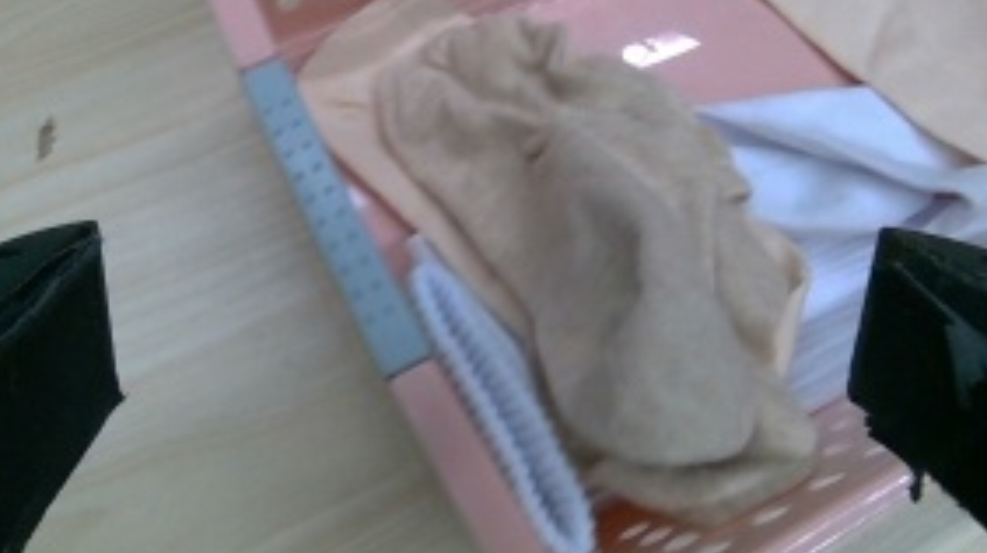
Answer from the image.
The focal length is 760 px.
To stop the crumpled tan sock near (607, 253) from being pushed sideways into the flatter peach sock near (894, 1), which side of the crumpled tan sock near (607, 253) should a stopper go on, right or left, as the camera sees it?
right

Suppose you tipped the photo onto its side so its top edge faced right. Which of the crumpled tan sock near (607, 253) or the flatter peach sock near (894, 1) would sit nearer the right edge?
the flatter peach sock

Seen from the camera, is the motion right or left when the hand shifts sideways from where the crumpled tan sock near (607, 253) is to where the flatter peach sock near (894, 1) is?
right

